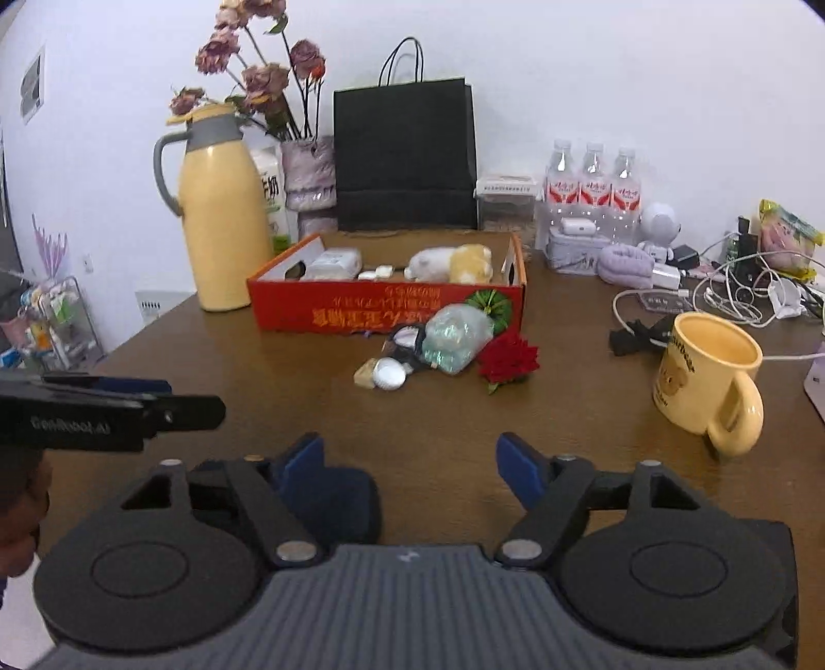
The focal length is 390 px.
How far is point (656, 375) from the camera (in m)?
0.343
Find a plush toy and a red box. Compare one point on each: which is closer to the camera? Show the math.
Plush toy: pixel (471, 264), depth ≈ 49.9 cm
Red box: pixel (284, 303), depth ≈ 43.9 cm
Depths: 43.9 < 49.9
Answer: red box
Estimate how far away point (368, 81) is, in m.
0.633
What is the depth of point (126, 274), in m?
1.141
